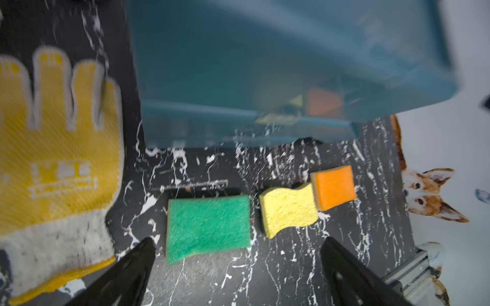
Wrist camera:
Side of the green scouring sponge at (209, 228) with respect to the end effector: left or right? Left
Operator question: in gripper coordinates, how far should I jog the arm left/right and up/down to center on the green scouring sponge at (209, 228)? 39 millimetres to the left; 103 millimetres down
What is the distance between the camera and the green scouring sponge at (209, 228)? Roughly 229 millimetres
